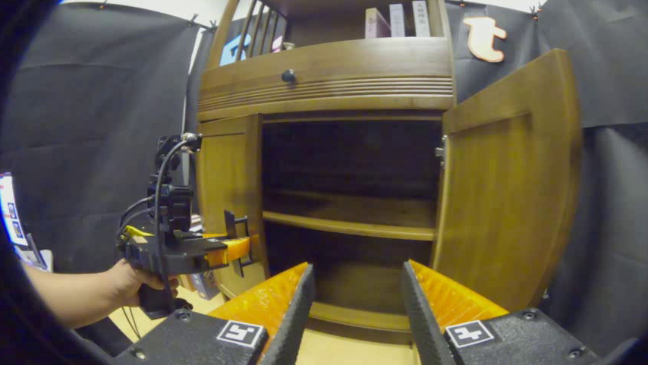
The spot at column 302, row 169 sits 754 millimetres from the camera.
The spot at column 366, row 224 has a depth from the camera of 427 millimetres.
Between the spot at column 243, row 101 and the spot at column 256, row 243, the nearer to the camera turns out to be the spot at column 256, row 243.
Seen from the camera, of the spot at column 499, row 191 and the spot at column 526, row 209 the further one is the spot at column 499, row 191.
Relative to the camera, the spot at column 391, row 76 sits at a depth of 341 millimetres.
